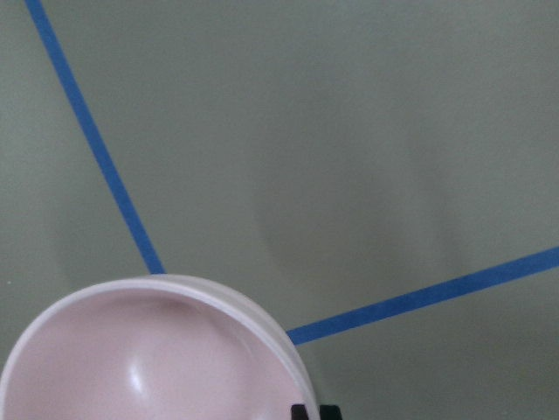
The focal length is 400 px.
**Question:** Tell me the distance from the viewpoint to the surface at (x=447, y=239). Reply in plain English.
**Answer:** Approximately 20.8 cm.

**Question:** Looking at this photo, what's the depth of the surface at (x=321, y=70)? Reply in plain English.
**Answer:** I'd estimate 21.0 cm.

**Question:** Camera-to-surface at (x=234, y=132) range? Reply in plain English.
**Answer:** About 22.4 cm from the camera.

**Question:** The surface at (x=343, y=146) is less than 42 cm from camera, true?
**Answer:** Yes.

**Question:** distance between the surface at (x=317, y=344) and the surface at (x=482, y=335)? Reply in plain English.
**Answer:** Around 8.8 cm.

